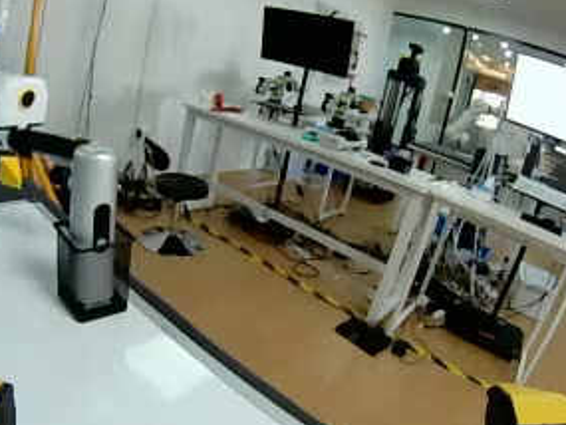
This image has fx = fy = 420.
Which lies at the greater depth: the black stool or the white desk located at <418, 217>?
The black stool is further.
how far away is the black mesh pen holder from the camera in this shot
It's 0.435 meters away.
